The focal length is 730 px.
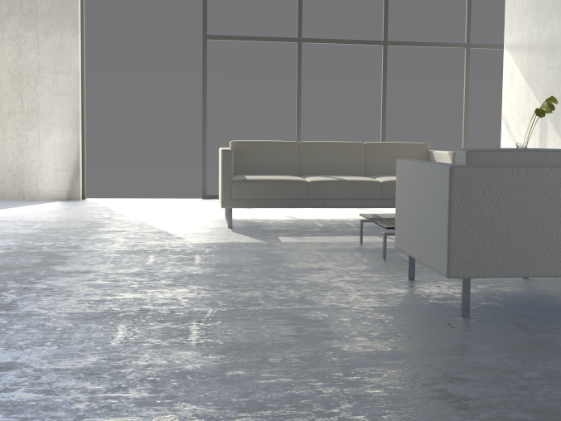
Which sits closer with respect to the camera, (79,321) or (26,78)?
(79,321)

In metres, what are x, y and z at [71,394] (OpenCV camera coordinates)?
(-0.56, 0.49, 2.01)

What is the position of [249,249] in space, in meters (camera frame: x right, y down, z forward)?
(-0.19, 0.24, 4.55)

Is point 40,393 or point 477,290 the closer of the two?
point 40,393

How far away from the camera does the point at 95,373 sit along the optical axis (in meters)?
2.18

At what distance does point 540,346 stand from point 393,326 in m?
0.53

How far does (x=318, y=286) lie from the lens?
11.3 ft

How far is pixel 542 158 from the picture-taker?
2.89 metres

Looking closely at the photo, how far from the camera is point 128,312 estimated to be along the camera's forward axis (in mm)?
2916

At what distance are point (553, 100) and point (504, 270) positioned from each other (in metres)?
3.36

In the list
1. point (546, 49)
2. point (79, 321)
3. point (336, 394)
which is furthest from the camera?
point (546, 49)

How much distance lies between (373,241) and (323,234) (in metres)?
0.44

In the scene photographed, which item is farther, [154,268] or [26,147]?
[26,147]

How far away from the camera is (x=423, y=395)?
2.00 m

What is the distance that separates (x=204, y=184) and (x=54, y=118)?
1.68 meters

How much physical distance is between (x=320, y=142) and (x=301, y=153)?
189 millimetres

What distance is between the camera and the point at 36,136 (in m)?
7.63

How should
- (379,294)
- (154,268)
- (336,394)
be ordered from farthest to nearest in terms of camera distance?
(154,268) → (379,294) → (336,394)

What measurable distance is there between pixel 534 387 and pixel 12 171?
663cm

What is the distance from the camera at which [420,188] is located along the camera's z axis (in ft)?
10.4

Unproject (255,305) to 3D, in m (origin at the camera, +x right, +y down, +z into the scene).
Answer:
(-0.10, 0.39, 3.05)

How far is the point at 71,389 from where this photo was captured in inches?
80.5

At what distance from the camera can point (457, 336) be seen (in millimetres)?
2594
